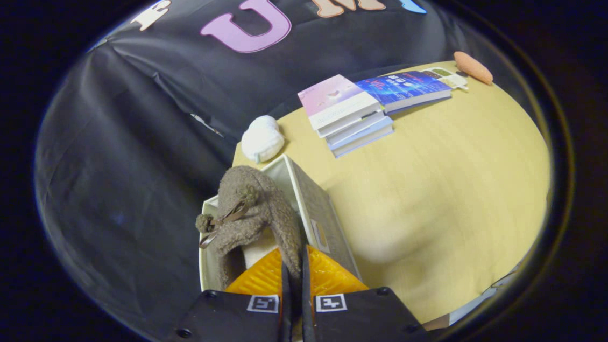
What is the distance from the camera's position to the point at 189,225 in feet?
1.61

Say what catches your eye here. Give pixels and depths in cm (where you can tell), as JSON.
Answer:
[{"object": "fuzzy grey-brown shoe", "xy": [255, 213]}, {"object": "storage box", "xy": [320, 213]}, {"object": "cloth wall", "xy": [126, 142]}, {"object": "pale wooden table", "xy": [432, 196], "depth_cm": 27.1}, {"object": "single blue book", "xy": [405, 89], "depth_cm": 37.7}]

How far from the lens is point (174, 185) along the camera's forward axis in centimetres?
50.0

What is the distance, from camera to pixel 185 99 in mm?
629

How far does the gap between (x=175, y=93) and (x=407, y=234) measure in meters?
1.01

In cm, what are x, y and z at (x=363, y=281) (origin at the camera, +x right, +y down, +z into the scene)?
(11.2, 22.5, 24.6)

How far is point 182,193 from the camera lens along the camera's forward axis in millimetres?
516

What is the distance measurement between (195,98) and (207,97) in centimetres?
6.4

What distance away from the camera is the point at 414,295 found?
18.5 cm

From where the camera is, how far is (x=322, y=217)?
9.14 inches

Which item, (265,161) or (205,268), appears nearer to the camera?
(205,268)

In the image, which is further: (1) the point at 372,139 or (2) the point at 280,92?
(2) the point at 280,92

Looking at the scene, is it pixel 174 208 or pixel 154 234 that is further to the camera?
pixel 174 208

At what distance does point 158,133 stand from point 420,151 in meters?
0.85

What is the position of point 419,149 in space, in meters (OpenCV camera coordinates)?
(0.262, -0.059, 0.336)

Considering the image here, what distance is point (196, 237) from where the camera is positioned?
490 millimetres

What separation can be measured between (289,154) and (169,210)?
0.46 meters

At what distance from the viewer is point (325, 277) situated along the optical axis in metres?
0.09
